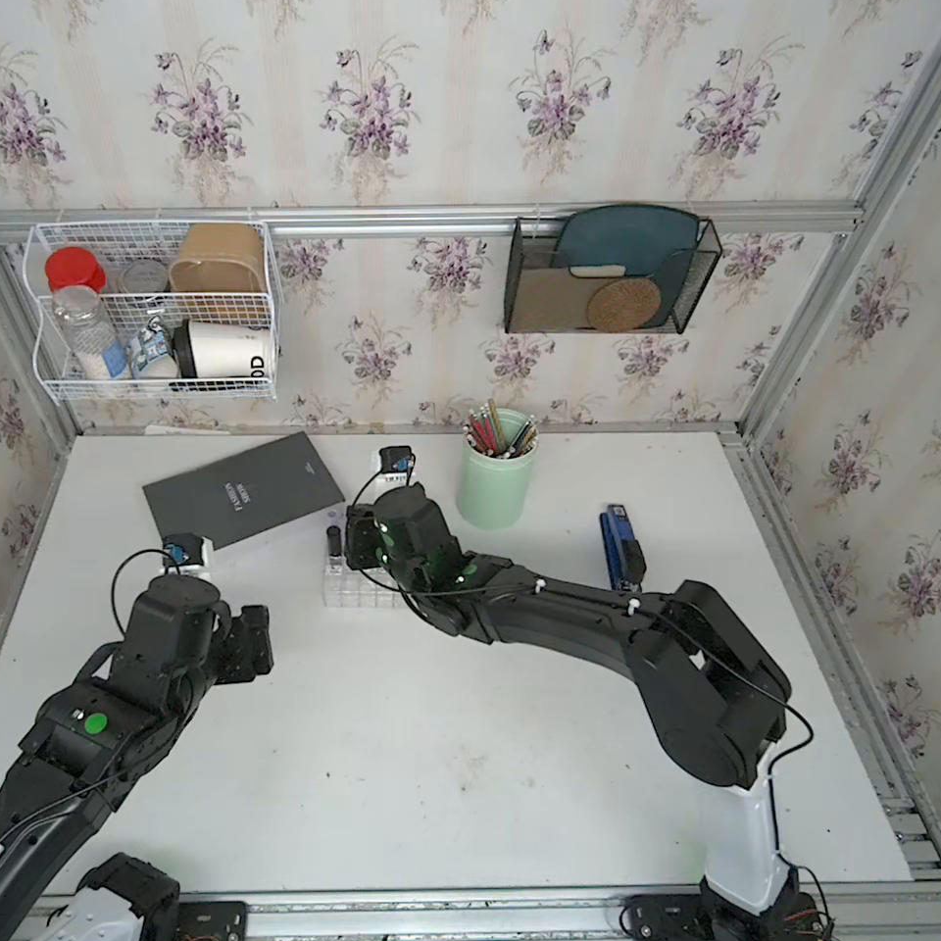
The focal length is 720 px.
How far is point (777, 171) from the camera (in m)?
0.94
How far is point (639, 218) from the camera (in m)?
0.91
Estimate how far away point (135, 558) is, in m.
0.61
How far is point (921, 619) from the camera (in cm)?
91.0
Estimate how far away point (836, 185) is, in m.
0.96
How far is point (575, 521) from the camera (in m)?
1.10
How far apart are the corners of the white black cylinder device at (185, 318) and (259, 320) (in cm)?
9.7
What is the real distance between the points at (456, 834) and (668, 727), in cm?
38.2
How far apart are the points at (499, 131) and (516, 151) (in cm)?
3.4
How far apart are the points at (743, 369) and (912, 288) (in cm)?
29.2
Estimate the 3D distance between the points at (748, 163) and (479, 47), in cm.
38.8
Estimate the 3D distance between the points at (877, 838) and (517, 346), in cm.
80.4
